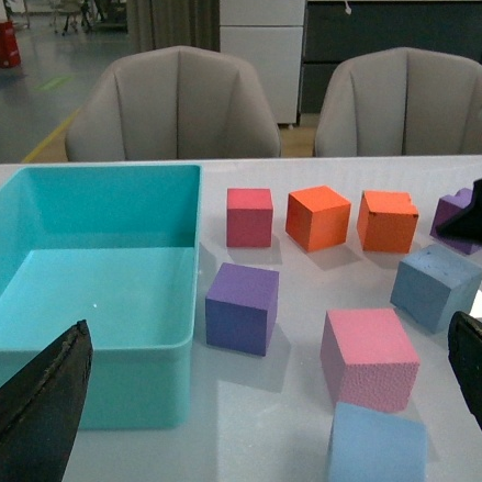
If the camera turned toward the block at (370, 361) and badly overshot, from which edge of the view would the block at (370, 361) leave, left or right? Left.
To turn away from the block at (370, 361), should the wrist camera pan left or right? Left.
